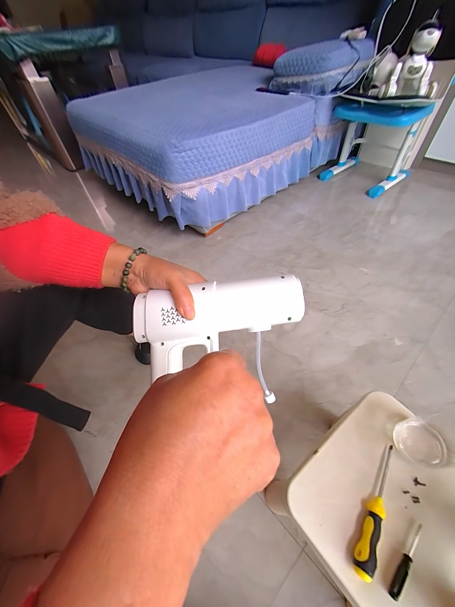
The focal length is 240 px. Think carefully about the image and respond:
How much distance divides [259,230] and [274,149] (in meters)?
0.369

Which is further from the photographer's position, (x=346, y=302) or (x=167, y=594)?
(x=346, y=302)

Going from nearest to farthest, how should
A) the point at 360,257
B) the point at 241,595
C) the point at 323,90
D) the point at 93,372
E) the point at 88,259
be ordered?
the point at 88,259 < the point at 241,595 < the point at 93,372 < the point at 360,257 < the point at 323,90

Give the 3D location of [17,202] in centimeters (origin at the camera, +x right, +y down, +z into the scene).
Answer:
(-24.7, -11.8, 28.1)

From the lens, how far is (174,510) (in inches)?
3.81

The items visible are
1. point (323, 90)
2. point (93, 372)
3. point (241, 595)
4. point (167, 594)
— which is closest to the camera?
point (167, 594)

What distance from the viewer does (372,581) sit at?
10.94 inches

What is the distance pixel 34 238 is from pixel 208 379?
295 millimetres

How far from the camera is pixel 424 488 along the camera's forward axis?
0.334 meters

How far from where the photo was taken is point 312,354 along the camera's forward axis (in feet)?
2.359

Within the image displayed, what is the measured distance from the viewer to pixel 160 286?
0.297 meters

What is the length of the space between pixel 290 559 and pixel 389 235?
1191mm

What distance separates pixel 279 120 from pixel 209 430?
50.11 inches

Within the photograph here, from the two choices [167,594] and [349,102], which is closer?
[167,594]

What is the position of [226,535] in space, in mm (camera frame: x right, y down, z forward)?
(-1, 468, 480)

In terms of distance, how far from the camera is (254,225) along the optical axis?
1.166 meters

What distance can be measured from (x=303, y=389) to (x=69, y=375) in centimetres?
68.0

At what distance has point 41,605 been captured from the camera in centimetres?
7.9

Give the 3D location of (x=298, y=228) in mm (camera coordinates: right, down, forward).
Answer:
(338, -359, 1142)

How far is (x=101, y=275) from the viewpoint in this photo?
0.312 metres

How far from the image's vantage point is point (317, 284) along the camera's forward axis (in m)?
0.895

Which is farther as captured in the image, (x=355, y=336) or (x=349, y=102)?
(x=349, y=102)

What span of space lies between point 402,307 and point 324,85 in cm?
107.8
